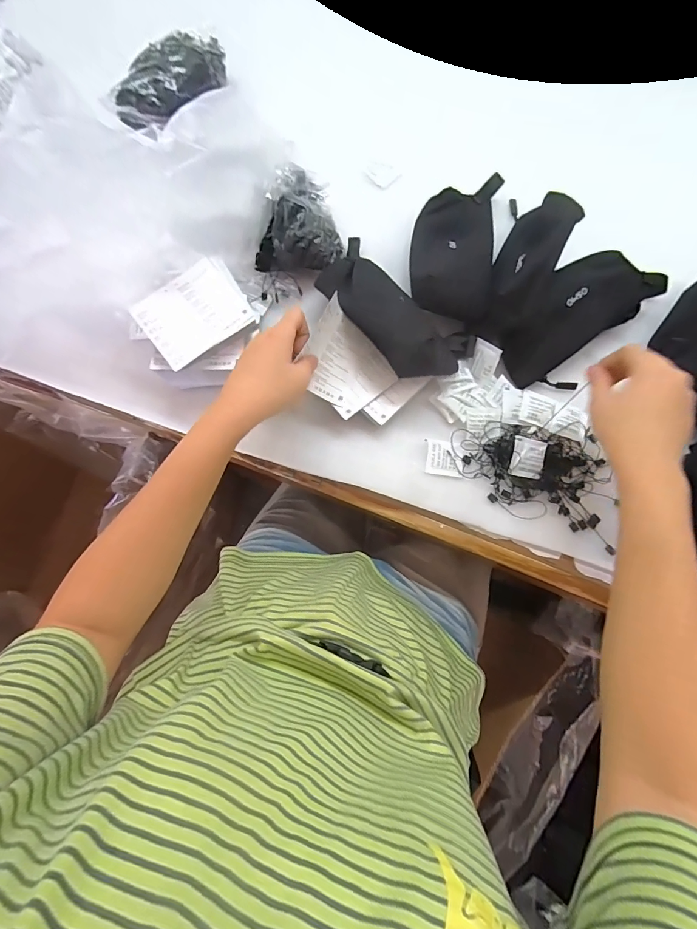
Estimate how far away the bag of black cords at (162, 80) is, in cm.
49.7
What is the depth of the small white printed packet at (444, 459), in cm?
43.3
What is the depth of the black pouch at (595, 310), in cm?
43.6
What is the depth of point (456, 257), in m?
0.446
